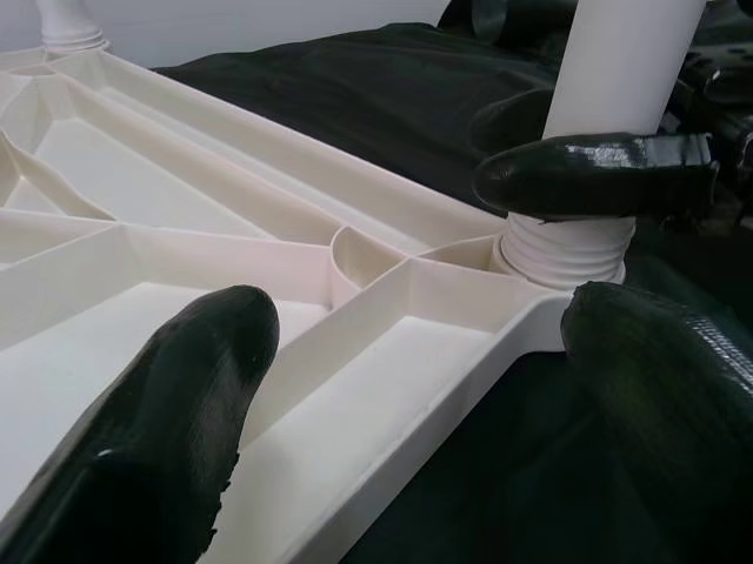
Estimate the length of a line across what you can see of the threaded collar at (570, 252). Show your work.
Physical size ≈ 3.8 cm
Edges: (500, 250), (622, 255)
Apparent size = √((622 − 500)² + (255 − 250)²) = 122 px
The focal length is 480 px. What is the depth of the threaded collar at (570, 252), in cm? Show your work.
Depth = focal length × physical size / apparent size = 480 × 3.8 / 122 = 15.0 cm
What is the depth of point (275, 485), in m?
0.125
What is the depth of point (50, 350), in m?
0.161
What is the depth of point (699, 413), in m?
0.065
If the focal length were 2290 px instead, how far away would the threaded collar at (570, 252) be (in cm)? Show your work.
Depth = focal length × physical size / apparent size = 2290 × 3.8 / 122 = 71.3 cm
